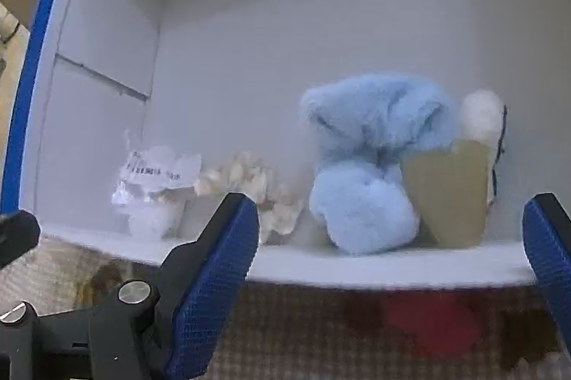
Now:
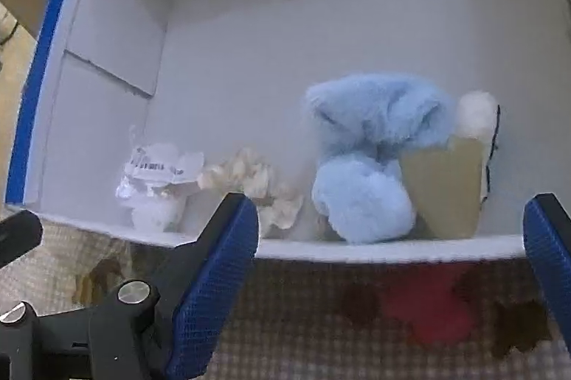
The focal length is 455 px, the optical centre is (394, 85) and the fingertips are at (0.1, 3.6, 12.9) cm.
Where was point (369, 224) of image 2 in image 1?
[370, 234]
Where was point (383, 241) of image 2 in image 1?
[385, 251]
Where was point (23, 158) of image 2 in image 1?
[16, 164]
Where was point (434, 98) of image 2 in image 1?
[436, 98]
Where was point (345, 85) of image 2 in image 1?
[344, 88]
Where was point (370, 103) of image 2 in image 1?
[370, 105]
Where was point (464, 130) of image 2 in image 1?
[468, 132]
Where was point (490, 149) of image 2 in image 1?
[496, 152]
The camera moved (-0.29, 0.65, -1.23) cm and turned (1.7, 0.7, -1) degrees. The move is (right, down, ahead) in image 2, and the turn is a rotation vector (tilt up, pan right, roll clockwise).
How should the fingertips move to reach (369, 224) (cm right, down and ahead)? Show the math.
Match in image 1: (370, 234)
Lens distortion: small
Corrected for the turn = (370, 234) rotated by (-1.7, -0.7, 1) degrees = (361, 249)
Shift in y = 249 − 224 = 25 px
Pixels from centre = 249 − 85 = 164 px
Depth = (focal length × move down − pixels from centre × move ahead) ÷ shift = (455 × 0.65 − 164 × (-1.23)) ÷ 25 = (295.75 − (-201.72)) ÷ 25 = 497.47 ÷ 25 = 19.9 cm
Right of the camera ≈ -1.1 cm
Down from the camera ≈ 6.3 cm
Offset = (right, down, depth) − fingertips = (-1.1, 6.3, 19.9) − (0.1, 3.6, 12.9) = (-1.2, 2.7, 7.0) cm
Is that point where the fingertips would close? no
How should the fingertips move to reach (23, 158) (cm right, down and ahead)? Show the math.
Match in image 1: (16, 164)
Lens distortion: too large to triangulate
Estimated depth ≈ 20.8 cm
Right of the camera ≈ -22.8 cm
Down from the camera ≈ 4.5 cm
Offset = (right, down, depth) − fingertips = (-22.8, 4.5, 20.8) − (0.1, 3.6, 12.9) = (-22.9, 0.9, 7.9) cm
Is that point where the fingertips would close? no
